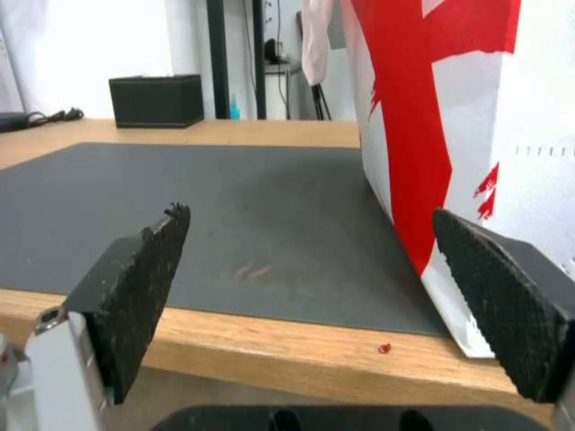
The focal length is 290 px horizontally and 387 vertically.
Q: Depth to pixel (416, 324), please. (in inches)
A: The depth is 8.5 in.
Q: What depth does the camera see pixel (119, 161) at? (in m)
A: It's 0.527 m away.
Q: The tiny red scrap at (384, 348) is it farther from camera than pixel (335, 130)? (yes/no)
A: no
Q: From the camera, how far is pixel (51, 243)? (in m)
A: Approximately 0.308 m.
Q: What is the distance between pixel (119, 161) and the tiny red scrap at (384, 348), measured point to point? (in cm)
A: Just about 51.3 cm.
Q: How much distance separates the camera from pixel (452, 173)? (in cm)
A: 18.7 cm from the camera.
